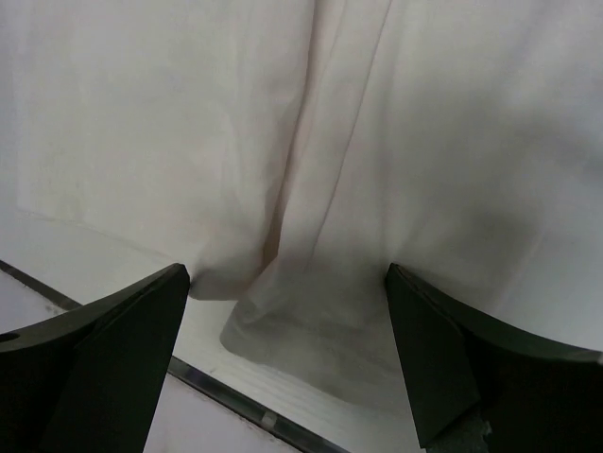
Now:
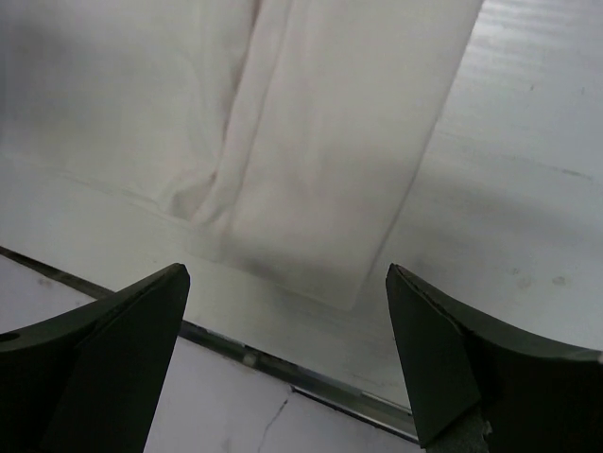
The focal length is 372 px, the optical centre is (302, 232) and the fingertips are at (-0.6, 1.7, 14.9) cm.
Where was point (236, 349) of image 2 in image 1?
[255, 410]
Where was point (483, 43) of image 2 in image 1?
out of view
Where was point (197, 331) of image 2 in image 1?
[210, 379]
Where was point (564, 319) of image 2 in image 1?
out of view
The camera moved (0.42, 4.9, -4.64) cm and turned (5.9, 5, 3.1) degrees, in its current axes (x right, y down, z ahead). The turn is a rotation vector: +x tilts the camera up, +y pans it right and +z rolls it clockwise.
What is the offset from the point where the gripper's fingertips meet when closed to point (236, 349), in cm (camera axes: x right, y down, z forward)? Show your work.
In image 1: (255, 410)
Lens distortion: small
With the camera's turn undone = (255, 410) rotated by (-5.9, -5, -3.1) degrees = (229, 466)
Parallax in y = 466 - 349 = 117 px
Pixels from centre = 466 - 232 = 234 px
Depth = (focal length * move down - pixels from centre * move ahead) / parallax = (372 * 4.9 - 234 * (-4.64)) / 117 = (1822.8 - (-1085.76)) / 117 = 2908.56 / 117 = 24.9 cm
Right of the camera = (x - centre x) * depth / focal length = (236 - 302) * 24.9 / 372 = -4.4 cm
Down from the camera = (y - centre y) * depth / focal length = (349 - 232) * 24.9 / 372 = 7.8 cm
Offset = (right, down, depth) - fingertips = (-4.4, 7.8, 24.9) - (-0.6, 1.7, 14.9) = (-3.8, 6.1, 10.0) cm
Between the fingers? no
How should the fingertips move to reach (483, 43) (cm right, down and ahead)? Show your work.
In image 1: out of view, so can't triangulate
Depth by eye: about 15.5 cm
Right of the camera: about 7.7 cm
Down from the camera: about -8.0 cm
Offset = (right, down, depth) - fingertips = (7.7, -8.0, 15.5) - (-0.6, 1.7, 14.9) = (8.3, -9.7, 0.6) cm
Between the fingers? no
